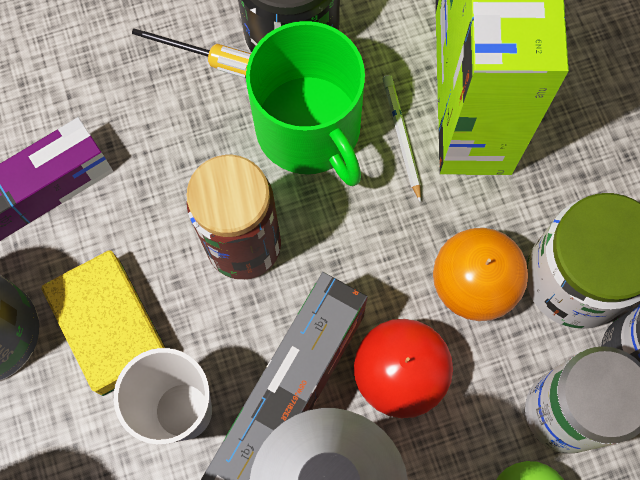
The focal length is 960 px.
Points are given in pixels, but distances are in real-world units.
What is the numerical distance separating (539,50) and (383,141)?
0.224 meters

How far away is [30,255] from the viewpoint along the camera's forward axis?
809mm

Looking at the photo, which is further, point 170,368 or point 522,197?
point 522,197

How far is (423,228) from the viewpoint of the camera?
81.4 cm

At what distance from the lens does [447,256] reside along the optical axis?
0.749m

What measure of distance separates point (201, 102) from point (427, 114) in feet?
0.650

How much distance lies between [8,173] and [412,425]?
15.06 inches

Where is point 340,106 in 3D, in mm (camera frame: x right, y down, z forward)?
(18, -116, 840)

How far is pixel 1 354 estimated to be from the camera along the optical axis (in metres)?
0.725

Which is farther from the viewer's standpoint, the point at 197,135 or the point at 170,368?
the point at 197,135

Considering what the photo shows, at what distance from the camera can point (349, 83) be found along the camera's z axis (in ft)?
2.671

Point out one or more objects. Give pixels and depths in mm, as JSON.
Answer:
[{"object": "mug", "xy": [305, 94], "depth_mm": 843}, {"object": "cup", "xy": [163, 397], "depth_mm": 772}]

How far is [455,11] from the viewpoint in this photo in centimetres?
72.9

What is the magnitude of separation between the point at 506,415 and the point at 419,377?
10.4 cm

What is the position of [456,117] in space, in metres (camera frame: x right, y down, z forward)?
(0.102, -0.091, 0.719)

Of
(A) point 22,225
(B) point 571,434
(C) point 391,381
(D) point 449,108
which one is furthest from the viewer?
(A) point 22,225

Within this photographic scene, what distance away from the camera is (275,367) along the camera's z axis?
0.699 meters

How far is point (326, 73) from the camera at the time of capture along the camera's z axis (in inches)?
32.77
